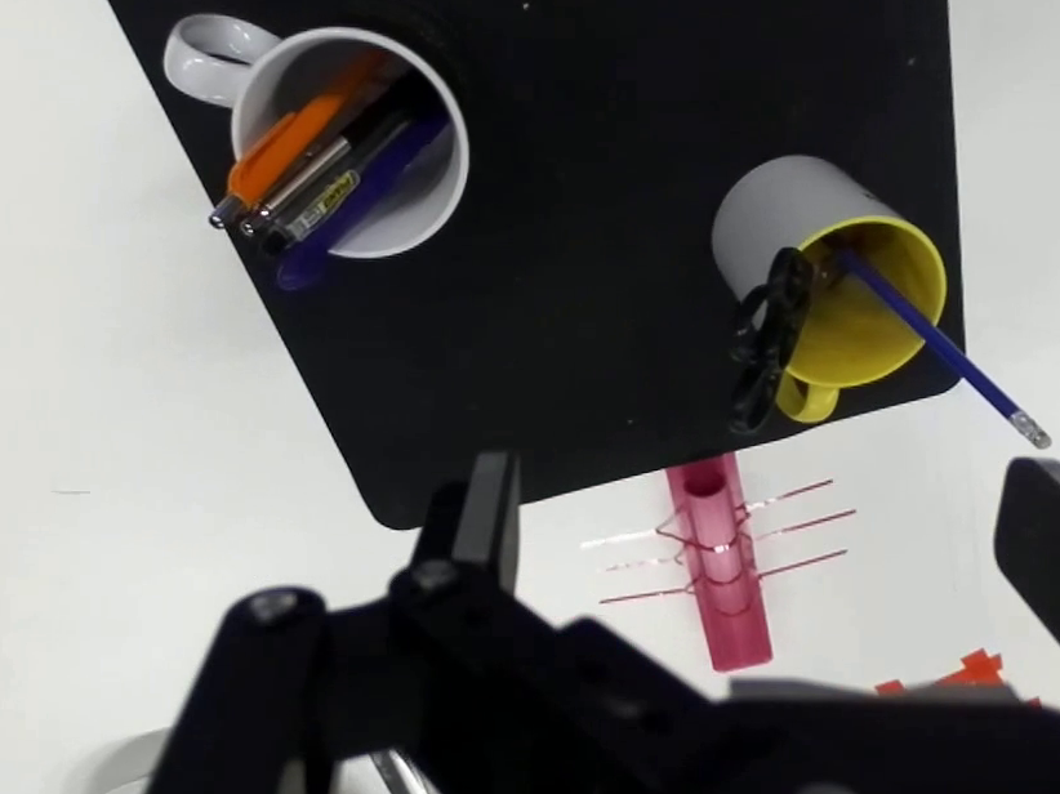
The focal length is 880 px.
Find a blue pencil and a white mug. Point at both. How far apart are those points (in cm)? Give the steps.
Blue pencil: pixel (850, 261), depth ≈ 41.3 cm
White mug: pixel (226, 74), depth ≈ 33.5 cm
Offset in the image plane ≈ 26.7 cm
Depth offset = 41.3 − 33.5 = 7.8 cm
Straight-line distance = √(offset in the image plane² + depth offset²) = √(26.7² + 7.8²) = 27.8 cm
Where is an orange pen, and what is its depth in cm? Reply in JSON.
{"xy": [289, 138], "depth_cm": 34.3}
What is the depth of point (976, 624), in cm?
62.9
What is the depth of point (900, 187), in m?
0.46
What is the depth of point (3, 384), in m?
0.49
